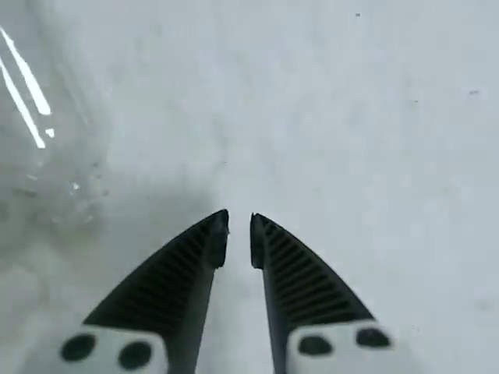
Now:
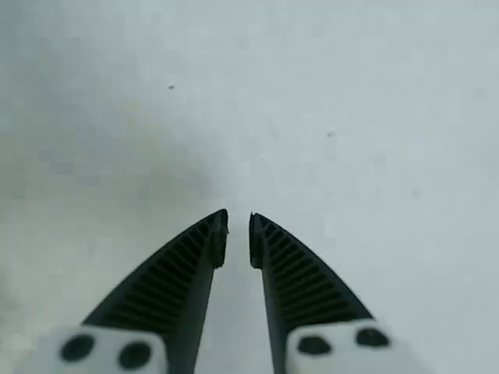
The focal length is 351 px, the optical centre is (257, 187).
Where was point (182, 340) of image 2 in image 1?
on the gripper
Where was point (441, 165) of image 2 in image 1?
out of view
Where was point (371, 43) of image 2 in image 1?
out of view
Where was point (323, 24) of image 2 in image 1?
[478, 22]
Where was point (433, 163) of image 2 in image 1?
out of view
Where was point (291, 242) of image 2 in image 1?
on the gripper
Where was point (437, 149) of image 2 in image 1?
out of view
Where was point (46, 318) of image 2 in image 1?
[124, 246]
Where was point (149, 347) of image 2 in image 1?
on the gripper
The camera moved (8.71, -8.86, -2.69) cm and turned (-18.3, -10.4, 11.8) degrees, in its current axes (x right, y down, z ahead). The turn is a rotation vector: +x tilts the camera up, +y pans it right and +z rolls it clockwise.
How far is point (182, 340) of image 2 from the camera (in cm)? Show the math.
In image 1: it moves with the camera, so can't triangulate
Depth by eye: about 8.7 cm
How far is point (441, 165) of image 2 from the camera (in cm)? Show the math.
In image 1: out of view, so can't triangulate
Depth by eye: about 16.5 cm
